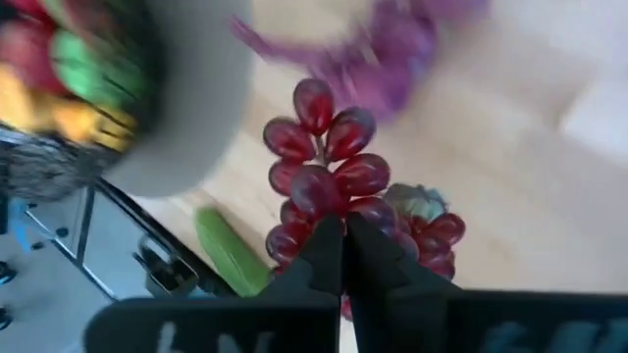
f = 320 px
Estimate depth: the spot at pixel (x=217, y=144). Measure in inches. Use a full sentence. The depth of the spot at pixel (x=217, y=144) is 14 inches.
Compare the depth of the spot at pixel (x=507, y=34) and the spot at pixel (x=8, y=322); which is closer to the camera? Use a full sentence. Of the two, the spot at pixel (x=507, y=34) and the spot at pixel (x=8, y=322), the one nearest the camera is the spot at pixel (x=507, y=34).
Who's closer to the camera, the spot at pixel (x=365, y=231) or the spot at pixel (x=309, y=155)? Use a full sentence. When the spot at pixel (x=365, y=231) and the spot at pixel (x=309, y=155) are compared by distance to the camera, the closer is the spot at pixel (x=365, y=231).
Say the depth of the spot at pixel (x=594, y=34). Measure in inches. Use a full sentence. From the viewpoint of this photo, the spot at pixel (x=594, y=34) is 8 inches away.
Distance of the spot at pixel (x=341, y=225) from camera < 2 inches? Write 1 for yes and 0 for no. 0
Please determine how far apart the spot at pixel (x=507, y=34) and the spot at pixel (x=309, y=155) are. Measure in inches. Use a full sentence. Taking depth into account, the spot at pixel (x=507, y=34) and the spot at pixel (x=309, y=155) are 8 inches apart.
Compute the norm of the vector from the spot at pixel (x=217, y=144) to the spot at pixel (x=594, y=34). Measure in inches. Use a full sentence. Between the spot at pixel (x=217, y=144) and the spot at pixel (x=594, y=34), the distance is 13 inches.
how far is it the spot at pixel (x=365, y=231) to the spot at pixel (x=8, y=322)
Measure in inches. Use a full sentence. Measured point to point, the spot at pixel (x=365, y=231) and the spot at pixel (x=8, y=322) are 169 inches apart.
